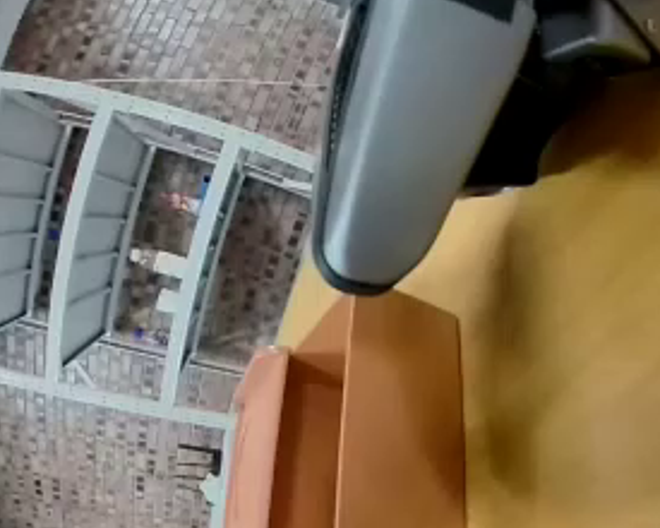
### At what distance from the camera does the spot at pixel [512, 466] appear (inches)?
4.1 in.

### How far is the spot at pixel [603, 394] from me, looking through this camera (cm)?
8.4 cm.

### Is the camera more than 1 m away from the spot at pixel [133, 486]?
Yes.

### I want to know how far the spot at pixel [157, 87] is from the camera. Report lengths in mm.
2005 mm.

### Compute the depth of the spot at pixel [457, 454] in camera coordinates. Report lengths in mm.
126 mm.

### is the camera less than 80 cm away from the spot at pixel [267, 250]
No.

